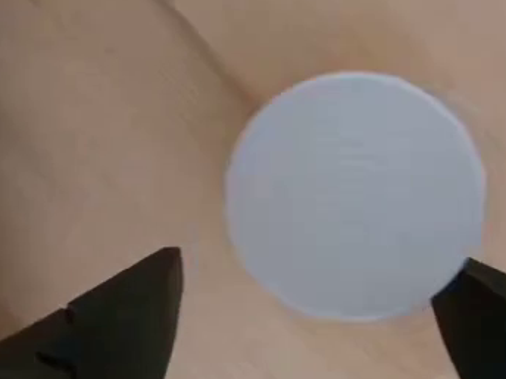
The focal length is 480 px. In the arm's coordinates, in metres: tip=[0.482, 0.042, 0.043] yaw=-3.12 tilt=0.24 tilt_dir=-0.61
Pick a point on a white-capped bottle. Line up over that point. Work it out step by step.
White-capped bottle: at (356, 196)
Where the gripper would land: (312, 264)
Offset right in the picture ≈ 0.009 m
Offset up in the picture ≈ 0.023 m
Picture right, in the arm's axes = (cos(yaw), sin(yaw)) = (cos(-3.12), sin(-3.12)) = (-1.000, -0.022)
Picture up, in the arm's axes = (-sin(yaw), cos(yaw)) = (0.022, -1.000)
Move = offset right · picture right + offset up · picture up = 0.009 · (-1.000, -0.022) + 0.023 · (0.022, -1.000) = (-0.008, -0.023) m
Goal = tip + move = (0.482, 0.042) + (-0.008, -0.023) = (0.474, 0.019) m
Distance to move = √((-0.008)² + (-0.023)²) = 0.024 m
Lined up before the move (within 0.02 m)? 0.024 ≥ 0.02, so no
